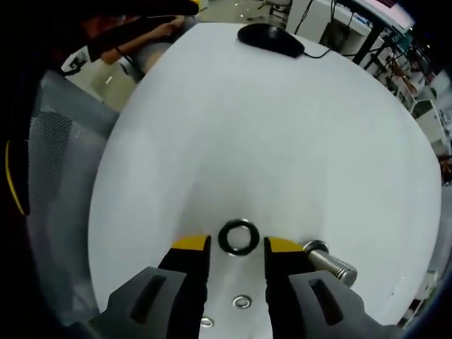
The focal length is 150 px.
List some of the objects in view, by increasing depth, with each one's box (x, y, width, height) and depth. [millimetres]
1. metal bolt: [304, 240, 53, 47]; 99 mm
2. black rubber ring: [218, 219, 42, 37]; 122 mm

